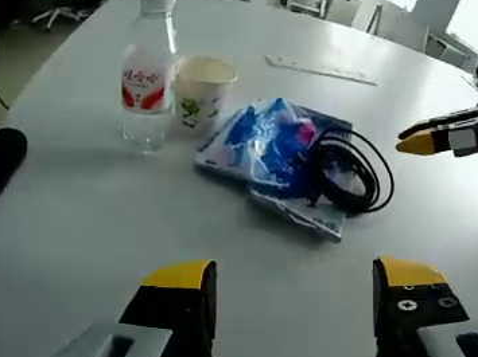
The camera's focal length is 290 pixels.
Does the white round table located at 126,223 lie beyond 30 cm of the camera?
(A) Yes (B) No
B

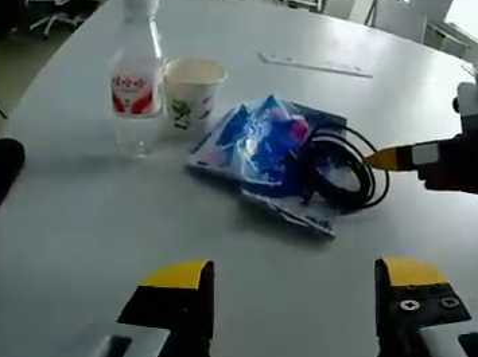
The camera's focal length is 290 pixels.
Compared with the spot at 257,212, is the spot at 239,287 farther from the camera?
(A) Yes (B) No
B

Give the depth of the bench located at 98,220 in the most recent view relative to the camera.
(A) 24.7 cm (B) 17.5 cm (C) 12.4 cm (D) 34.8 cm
A

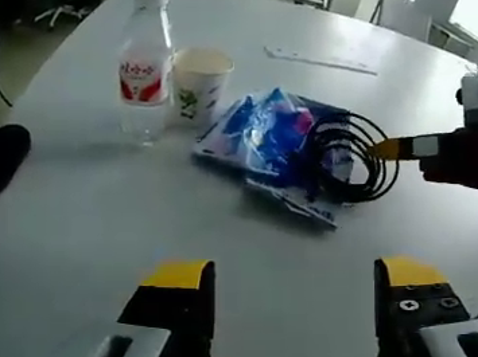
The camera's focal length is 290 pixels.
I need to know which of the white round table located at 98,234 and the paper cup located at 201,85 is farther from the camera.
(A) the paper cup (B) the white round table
A

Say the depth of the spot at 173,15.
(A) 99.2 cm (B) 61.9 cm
B

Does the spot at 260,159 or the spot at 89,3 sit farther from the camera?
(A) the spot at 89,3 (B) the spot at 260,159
A

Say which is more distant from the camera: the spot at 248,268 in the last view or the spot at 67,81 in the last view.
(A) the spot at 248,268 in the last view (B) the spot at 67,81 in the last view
B

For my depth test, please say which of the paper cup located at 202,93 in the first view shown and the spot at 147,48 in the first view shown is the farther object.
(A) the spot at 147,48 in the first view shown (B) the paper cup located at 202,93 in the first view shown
B

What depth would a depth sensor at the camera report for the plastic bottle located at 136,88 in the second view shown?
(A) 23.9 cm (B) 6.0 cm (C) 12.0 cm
A

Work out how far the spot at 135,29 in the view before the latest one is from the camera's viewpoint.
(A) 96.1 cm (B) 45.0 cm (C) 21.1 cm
C

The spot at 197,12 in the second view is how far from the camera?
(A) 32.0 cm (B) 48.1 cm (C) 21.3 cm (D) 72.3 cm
D

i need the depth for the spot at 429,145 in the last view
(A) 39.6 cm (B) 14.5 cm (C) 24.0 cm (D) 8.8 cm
C

